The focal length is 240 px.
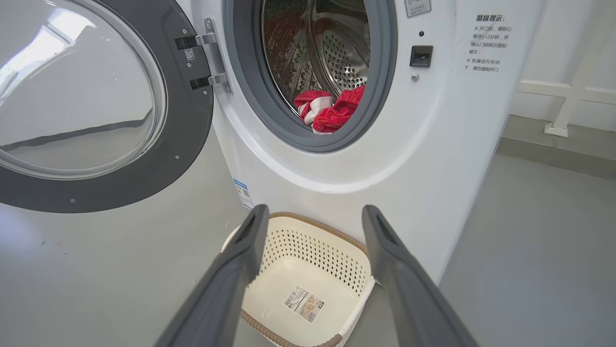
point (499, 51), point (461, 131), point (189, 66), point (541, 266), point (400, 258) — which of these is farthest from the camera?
point (541, 266)

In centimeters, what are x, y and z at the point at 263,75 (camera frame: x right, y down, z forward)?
(-9.3, -25.6, 51.4)

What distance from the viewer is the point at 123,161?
46.4 centimetres

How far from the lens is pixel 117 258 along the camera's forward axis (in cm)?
70.8

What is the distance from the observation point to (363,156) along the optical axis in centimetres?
38.4

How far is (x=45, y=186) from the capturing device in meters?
0.411

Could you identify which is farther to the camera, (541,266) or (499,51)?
(541,266)

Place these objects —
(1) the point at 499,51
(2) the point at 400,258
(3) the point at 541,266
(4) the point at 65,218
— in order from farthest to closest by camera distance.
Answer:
1. (4) the point at 65,218
2. (3) the point at 541,266
3. (1) the point at 499,51
4. (2) the point at 400,258

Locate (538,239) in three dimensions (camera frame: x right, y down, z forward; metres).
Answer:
(0.611, 0.122, 0.597)

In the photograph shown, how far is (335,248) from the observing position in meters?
0.525

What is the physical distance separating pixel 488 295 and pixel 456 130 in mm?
448

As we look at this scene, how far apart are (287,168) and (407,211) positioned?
0.911 ft

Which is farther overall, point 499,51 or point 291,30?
point 291,30

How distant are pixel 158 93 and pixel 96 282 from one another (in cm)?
56.9

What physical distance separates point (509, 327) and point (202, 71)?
2.614ft

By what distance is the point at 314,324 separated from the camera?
1.627ft

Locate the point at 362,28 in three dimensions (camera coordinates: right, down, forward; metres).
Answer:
(0.146, -0.427, 0.606)

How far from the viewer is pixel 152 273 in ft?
2.135

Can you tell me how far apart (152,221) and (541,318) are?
109.9 centimetres

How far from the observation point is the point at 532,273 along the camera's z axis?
52.8 cm

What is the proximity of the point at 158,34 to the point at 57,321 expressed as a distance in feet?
2.342

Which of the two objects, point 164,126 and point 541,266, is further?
point 541,266

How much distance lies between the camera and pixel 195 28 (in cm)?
46.3
